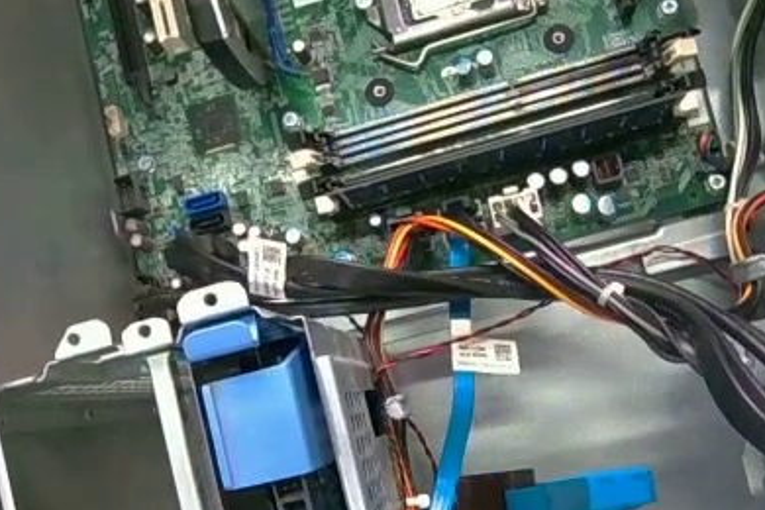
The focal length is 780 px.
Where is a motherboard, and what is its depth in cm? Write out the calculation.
Pixel: (326, 65)
Endpoints: (100, 88), (690, 33)
Span in pixels = sqrt((690 - 100)^2 + (88 - 33)^2) = 593 px
Physical span: about 24.6 cm
Depth = focal length * physical span / span in pixels = 780 * 24.6 / 593 = 32.4 cm
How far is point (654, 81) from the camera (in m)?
0.303
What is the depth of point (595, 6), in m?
0.311
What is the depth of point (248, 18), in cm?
28.6
